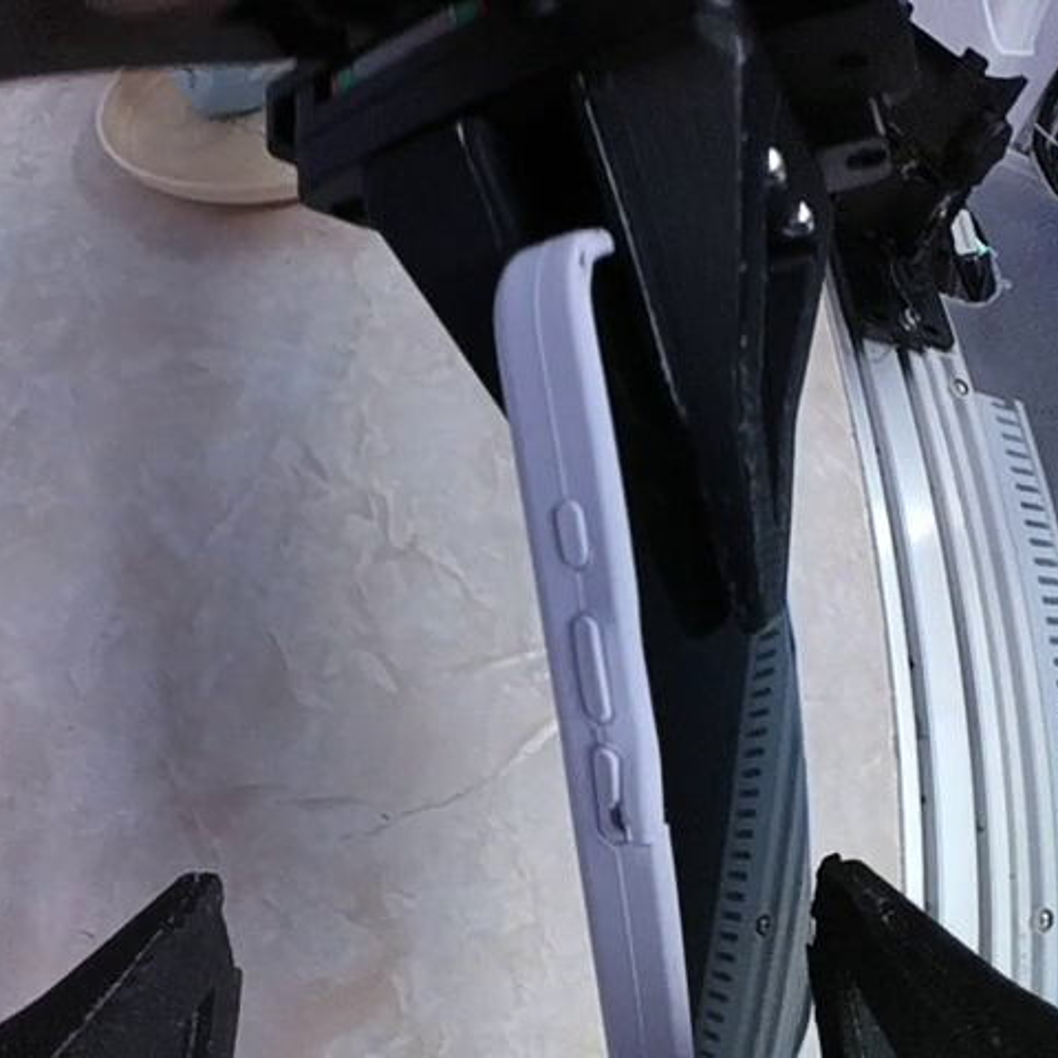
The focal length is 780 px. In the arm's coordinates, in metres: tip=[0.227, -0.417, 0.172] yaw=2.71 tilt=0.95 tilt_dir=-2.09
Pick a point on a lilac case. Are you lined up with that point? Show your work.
Lilac case: pixel (580, 640)
Going straight down, the gripper lands at: (459, 912)
Gap right in the picture ~ 0.002 m
Gap up in the picture ~ 0.027 m
Picture right, in the arm's axes = (cos(yaw), sin(yaw)) = (cos(2.71), sin(2.71)) = (-0.908, 0.418)
Picture up, in the arm's axes = (-sin(yaw), cos(yaw)) = (-0.418, -0.908)
Move = gap right * picture right + gap up * picture up = 0.002 * (-0.908, 0.418) + 0.027 * (-0.418, -0.908) = (-0.013, -0.024) m
New position = tip + move = (0.227, -0.417) + (-0.013, -0.024) = (0.214, -0.441) m
Length of the move = sqrt((-0.013)**2 + (-0.024)**2) = 0.027 m
Lined up (within 0.02 m)? 0.027 >= 0.02, so no
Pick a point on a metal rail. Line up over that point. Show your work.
Metal rail: pixel (973, 664)
Going straight down, the gripper lands at: (459, 912)
Gap right in the picture ~ 0.228 m
Gap up in the picture ~ 0.088 m
Picture right, in the arm's axes = (cos(yaw), sin(yaw)) = (cos(2.71), sin(2.71)) = (-0.908, 0.418)
Picture up, in the arm's axes = (-sin(yaw), cos(yaw)) = (-0.418, -0.908)
Move = gap right * picture right + gap up * picture up = 0.228 * (-0.908, 0.418) + 0.088 * (-0.418, -0.908) = (-0.244, 0.015) m
New position = tip + move = (0.227, -0.417) + (-0.244, 0.015) = (-0.017, -0.402) m
Length of the move = sqrt((-0.244)**2 + 0.015**2) = 0.244 m
Lined up already (within 0.02 m)? 0.244 >= 0.02, so no
